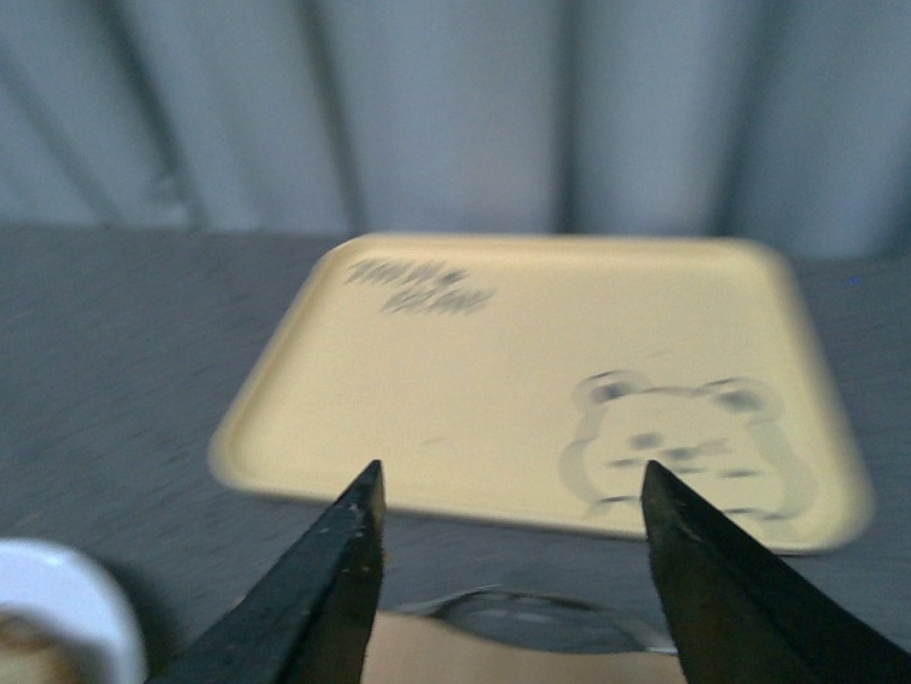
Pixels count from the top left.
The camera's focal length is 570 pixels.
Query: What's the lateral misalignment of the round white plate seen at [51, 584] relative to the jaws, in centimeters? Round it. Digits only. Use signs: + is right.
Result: -18
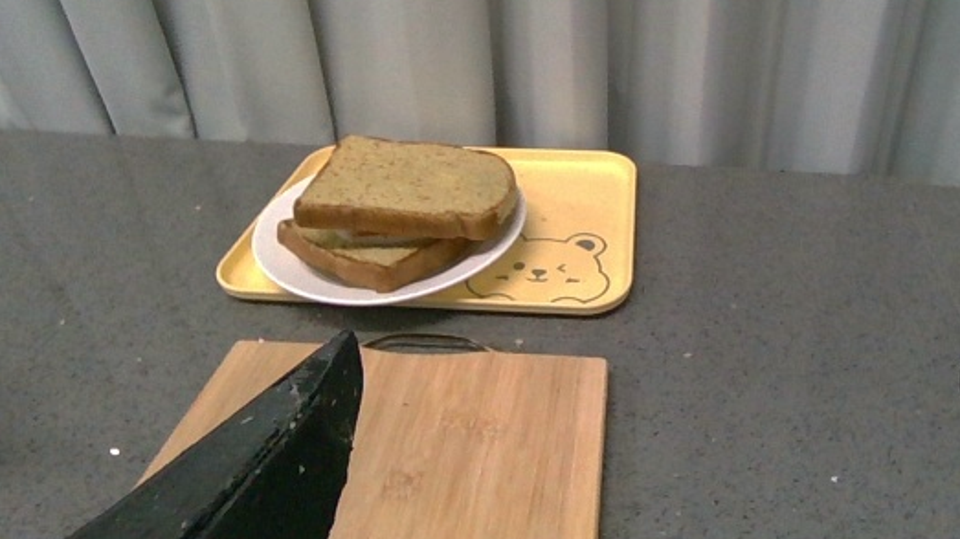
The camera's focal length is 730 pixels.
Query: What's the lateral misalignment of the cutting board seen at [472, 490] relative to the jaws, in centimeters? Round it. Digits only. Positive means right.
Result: -7
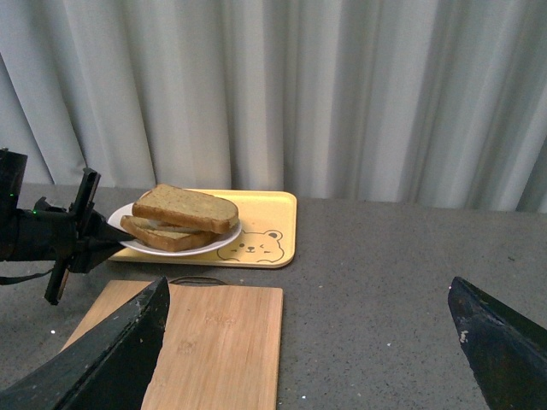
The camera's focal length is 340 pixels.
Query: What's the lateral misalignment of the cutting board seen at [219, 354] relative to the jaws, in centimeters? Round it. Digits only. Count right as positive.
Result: -7
